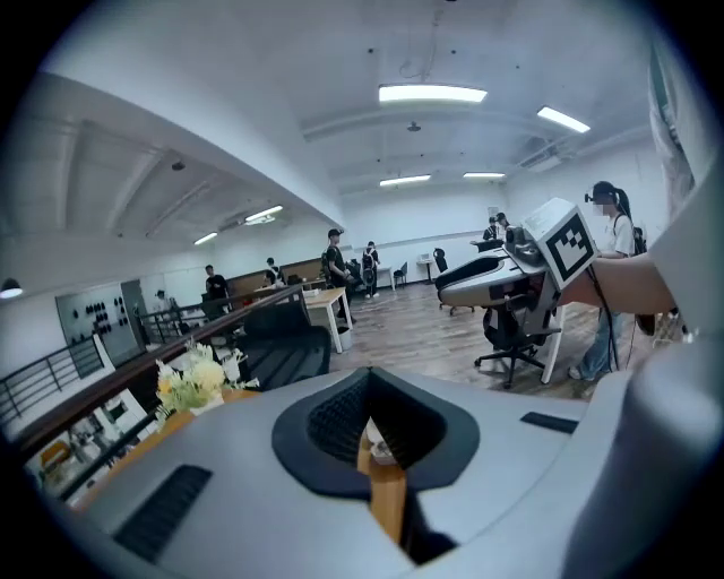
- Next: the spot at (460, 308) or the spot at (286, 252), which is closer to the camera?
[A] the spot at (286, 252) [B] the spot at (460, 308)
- B
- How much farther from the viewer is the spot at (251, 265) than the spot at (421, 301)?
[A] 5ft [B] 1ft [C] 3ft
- A
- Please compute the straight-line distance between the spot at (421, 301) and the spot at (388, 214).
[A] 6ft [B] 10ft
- B
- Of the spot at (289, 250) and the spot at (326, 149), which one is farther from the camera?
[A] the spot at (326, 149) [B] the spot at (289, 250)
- B
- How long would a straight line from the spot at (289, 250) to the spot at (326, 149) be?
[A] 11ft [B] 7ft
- A
